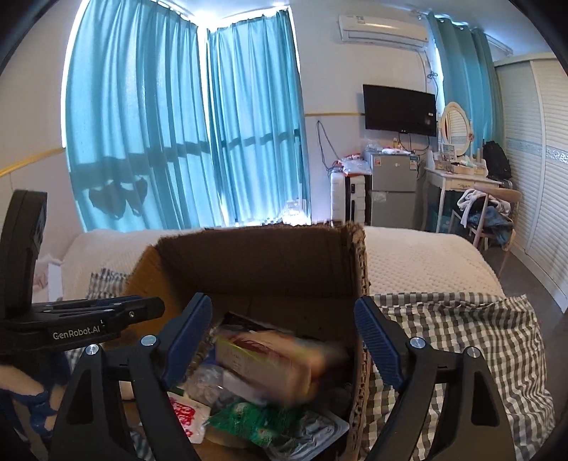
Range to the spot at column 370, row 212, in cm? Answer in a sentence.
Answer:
Measured from the camera, the spot at column 370, row 212 is 161.2 cm away.
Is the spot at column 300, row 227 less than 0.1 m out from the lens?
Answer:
No.
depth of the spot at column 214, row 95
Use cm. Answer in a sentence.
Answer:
The spot at column 214, row 95 lies at roughly 172.1 cm from the camera.
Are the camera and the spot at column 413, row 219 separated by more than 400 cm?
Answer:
No.
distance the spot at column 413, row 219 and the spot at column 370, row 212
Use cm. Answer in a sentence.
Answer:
A string stretched from the spot at column 413, row 219 to the spot at column 370, row 212 would measure 39.6 cm.
